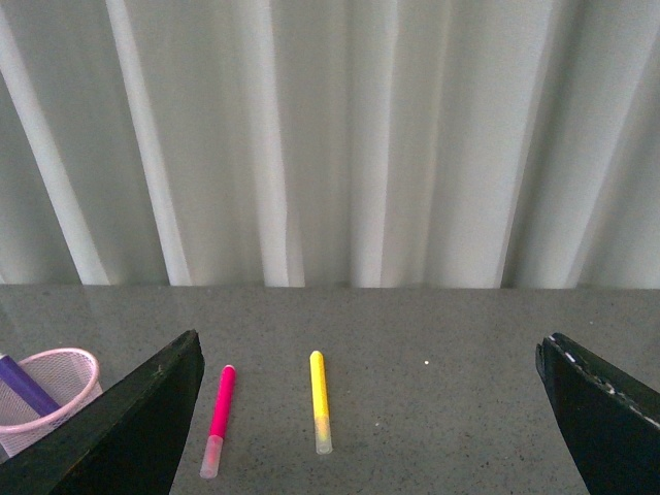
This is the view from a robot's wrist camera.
If the purple pen at 12,373 were picked up and set down at the pink pen at 223,402, which way would it have moved across the image: left or right? right
With the yellow marker at 320,394 as the goal, is the required motion of the purple pen at 12,373 to the left or to the right in the image? right
Picture the gripper moving 30 cm forward the way it points: would its fingertips end up short of the pink pen at 223,402? Write 1 for yes and 0 for no. 0
